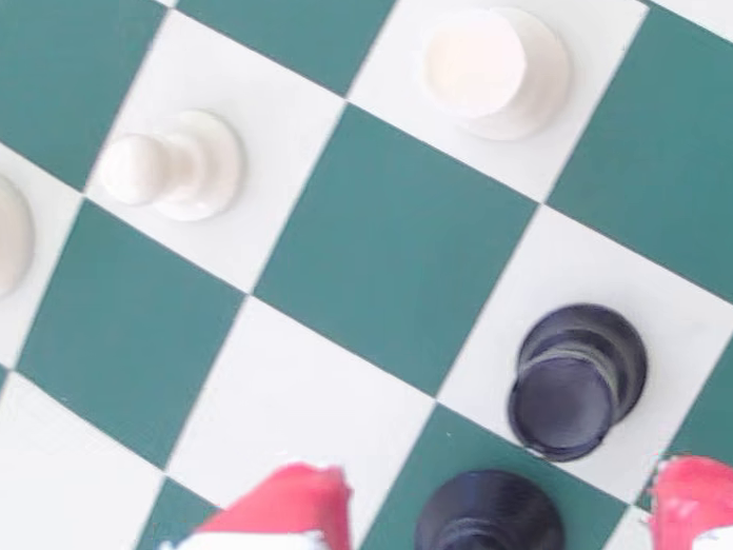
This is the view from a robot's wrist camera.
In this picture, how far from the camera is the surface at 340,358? ~0.223 m.
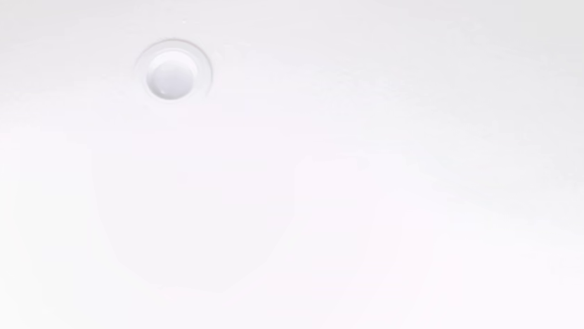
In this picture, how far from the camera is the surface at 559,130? ~0.555 m.
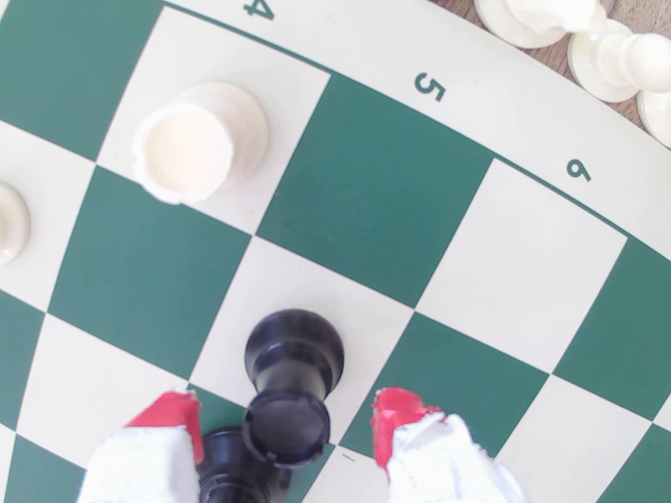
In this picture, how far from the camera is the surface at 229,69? ~0.127 m.
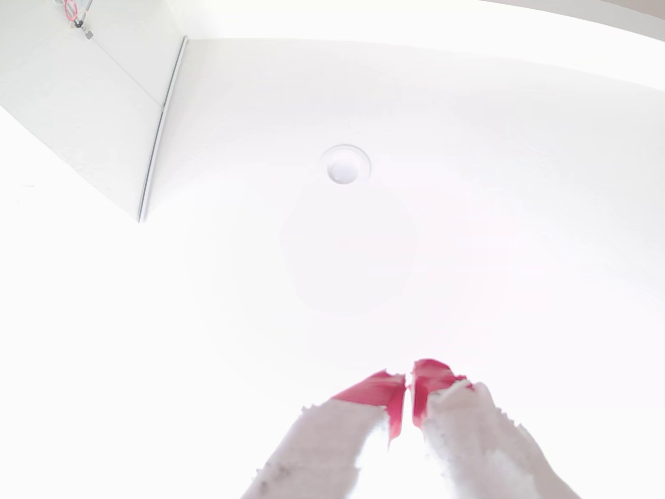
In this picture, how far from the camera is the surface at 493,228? ~0.542 m.
